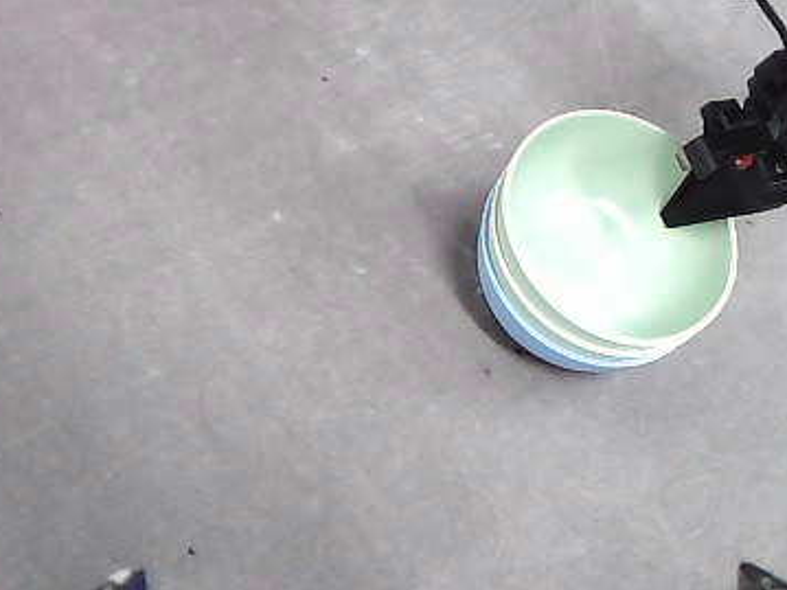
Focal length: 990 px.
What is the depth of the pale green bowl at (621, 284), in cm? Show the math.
Actual size ≈ 14.7 cm
Opposite edges: (533, 132), (679, 342)
Apparent size = sqrt((679 - 533)^2 + (342 - 132)^2) = 256 px
Depth = focal length * actual size / apparent size = 990 * 14.7 / 256 = 56.8 cm
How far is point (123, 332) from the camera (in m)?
0.558
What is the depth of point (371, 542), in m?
0.515
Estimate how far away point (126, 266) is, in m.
0.581
